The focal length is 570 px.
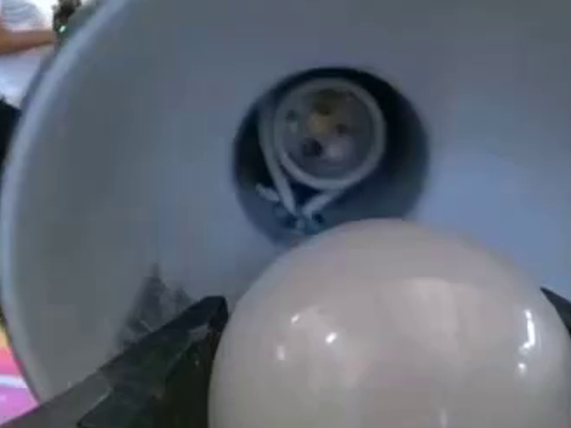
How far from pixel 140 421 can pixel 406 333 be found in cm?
3.5

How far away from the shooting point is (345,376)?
7.4 cm

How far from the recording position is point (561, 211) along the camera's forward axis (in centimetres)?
13.6

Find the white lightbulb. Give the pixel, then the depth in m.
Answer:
(397, 376), 0.073 m

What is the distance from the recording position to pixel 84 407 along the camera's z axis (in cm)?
6.5

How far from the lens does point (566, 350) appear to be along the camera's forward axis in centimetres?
8.0

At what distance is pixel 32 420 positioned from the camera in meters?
0.063

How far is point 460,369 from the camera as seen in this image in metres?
0.072

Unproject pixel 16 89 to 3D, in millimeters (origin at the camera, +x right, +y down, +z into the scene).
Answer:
(-918, -426, 1992)

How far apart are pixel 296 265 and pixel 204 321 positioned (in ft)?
0.061

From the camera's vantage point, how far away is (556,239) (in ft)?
0.453

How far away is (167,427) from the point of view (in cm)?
7.4

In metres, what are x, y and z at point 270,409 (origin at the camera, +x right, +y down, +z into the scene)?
(-0.002, 0.026, 0.076)

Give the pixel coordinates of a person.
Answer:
(6,20)

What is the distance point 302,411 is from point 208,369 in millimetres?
21
